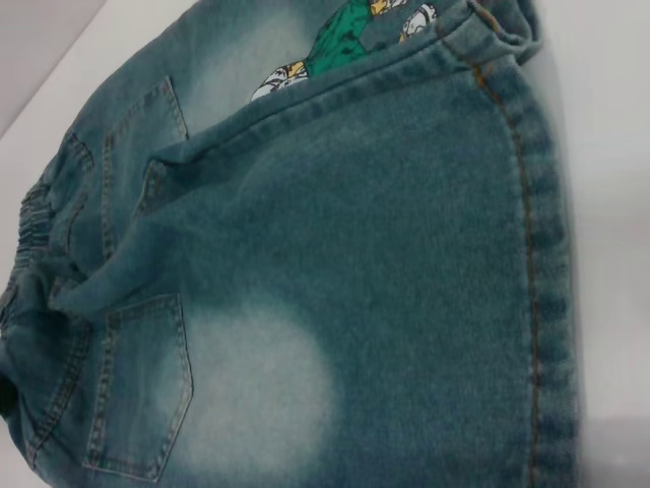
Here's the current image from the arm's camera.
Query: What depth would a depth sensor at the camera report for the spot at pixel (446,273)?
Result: Around 0.243 meters
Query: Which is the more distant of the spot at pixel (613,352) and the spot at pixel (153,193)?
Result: The spot at pixel (153,193)
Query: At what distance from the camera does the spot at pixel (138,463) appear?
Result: Around 0.389 meters
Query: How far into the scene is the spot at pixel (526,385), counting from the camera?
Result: Around 0.212 meters
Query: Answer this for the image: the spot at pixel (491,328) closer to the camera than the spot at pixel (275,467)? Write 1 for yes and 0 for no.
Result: 1
